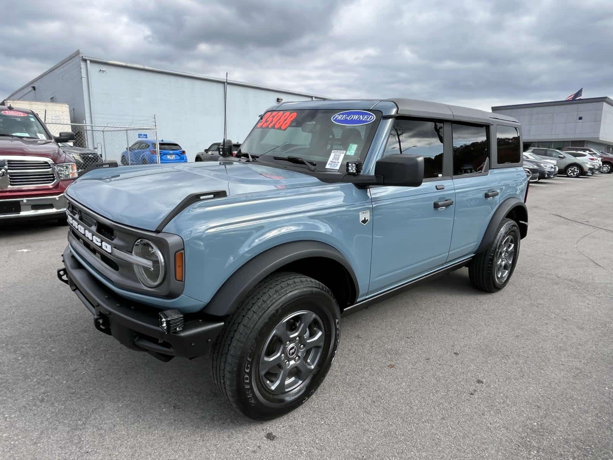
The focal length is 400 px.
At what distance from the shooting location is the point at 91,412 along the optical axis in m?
2.28

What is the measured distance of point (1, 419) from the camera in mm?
2188

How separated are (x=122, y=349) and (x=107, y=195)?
125cm

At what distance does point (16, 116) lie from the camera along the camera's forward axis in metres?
6.84

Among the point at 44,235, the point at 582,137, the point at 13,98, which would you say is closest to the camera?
the point at 44,235

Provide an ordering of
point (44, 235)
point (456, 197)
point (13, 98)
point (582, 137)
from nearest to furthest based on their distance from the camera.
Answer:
point (456, 197)
point (44, 235)
point (13, 98)
point (582, 137)

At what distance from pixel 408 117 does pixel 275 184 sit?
125cm

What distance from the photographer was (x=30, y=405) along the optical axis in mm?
2309

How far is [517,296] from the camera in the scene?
427cm

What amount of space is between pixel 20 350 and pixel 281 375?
6.59 ft

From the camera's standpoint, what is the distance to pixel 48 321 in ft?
10.9

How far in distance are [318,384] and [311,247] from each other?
0.87 meters

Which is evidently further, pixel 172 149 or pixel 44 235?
pixel 172 149

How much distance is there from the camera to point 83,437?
6.84ft

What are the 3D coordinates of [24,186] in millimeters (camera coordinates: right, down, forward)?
(-3967, -612, 5641)

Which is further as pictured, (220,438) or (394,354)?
(394,354)

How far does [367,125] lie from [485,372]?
194 centimetres

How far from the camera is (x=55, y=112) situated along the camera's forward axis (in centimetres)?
2067

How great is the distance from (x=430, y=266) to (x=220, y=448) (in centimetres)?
213

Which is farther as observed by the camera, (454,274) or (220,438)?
(454,274)

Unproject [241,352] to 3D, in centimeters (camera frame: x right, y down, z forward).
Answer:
(-32, 60, 198)

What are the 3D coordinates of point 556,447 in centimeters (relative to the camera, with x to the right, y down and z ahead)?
(134, 116, 214)

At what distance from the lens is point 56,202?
5.88 metres
